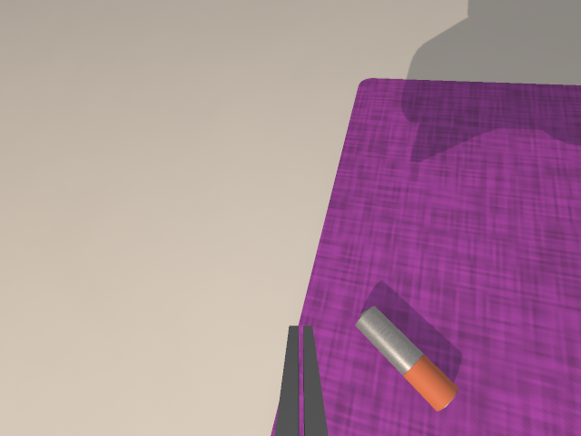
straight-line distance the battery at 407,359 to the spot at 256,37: 31.0 centimetres
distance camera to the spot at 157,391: 17.3 centimetres
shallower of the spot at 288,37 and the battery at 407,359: the battery at 407,359
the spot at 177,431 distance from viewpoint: 16.2 centimetres
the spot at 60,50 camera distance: 37.2 centimetres
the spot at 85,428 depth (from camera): 17.0 centimetres
